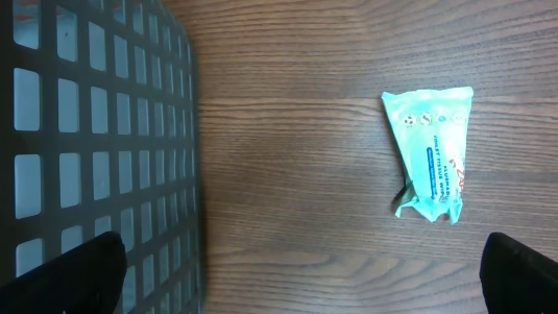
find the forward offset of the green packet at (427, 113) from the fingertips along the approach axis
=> 23 centimetres
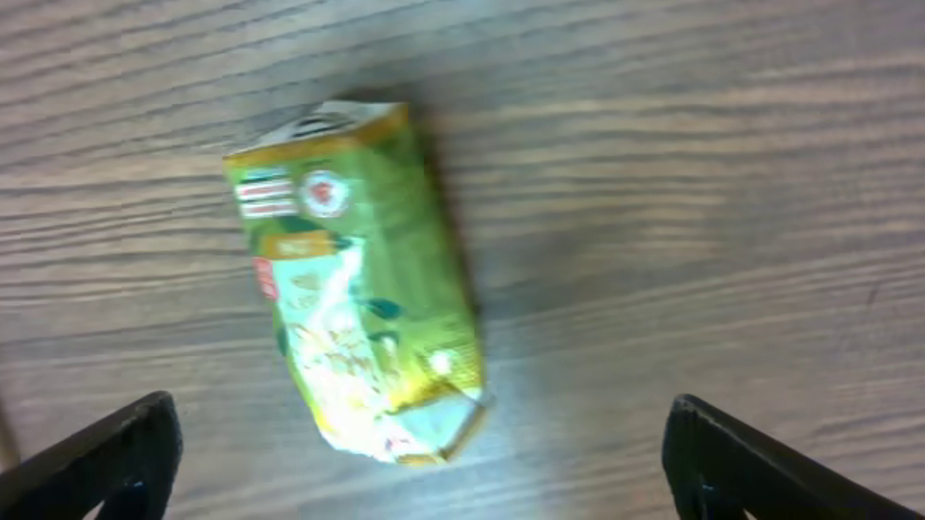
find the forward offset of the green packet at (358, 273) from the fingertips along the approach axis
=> 7 centimetres
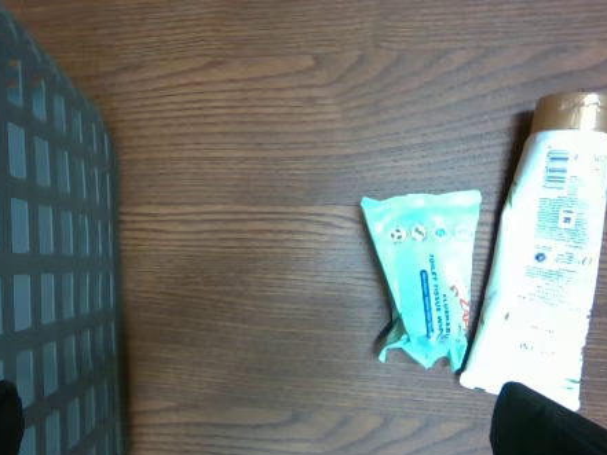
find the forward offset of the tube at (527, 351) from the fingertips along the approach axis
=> 17 centimetres
